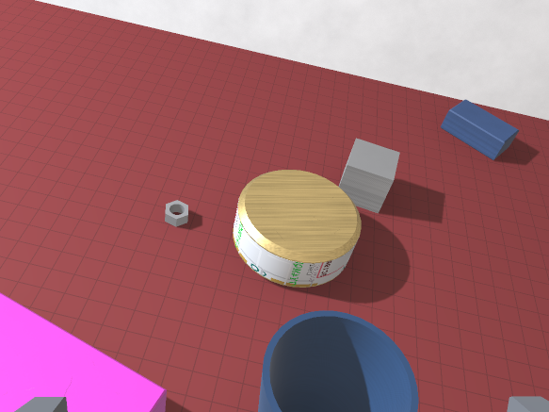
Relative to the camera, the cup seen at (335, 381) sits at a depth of 27 cm.
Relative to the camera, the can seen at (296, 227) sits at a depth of 35 cm.
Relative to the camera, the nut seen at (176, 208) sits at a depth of 38 cm.
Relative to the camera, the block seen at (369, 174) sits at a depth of 40 cm.
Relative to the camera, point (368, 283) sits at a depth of 37 cm.
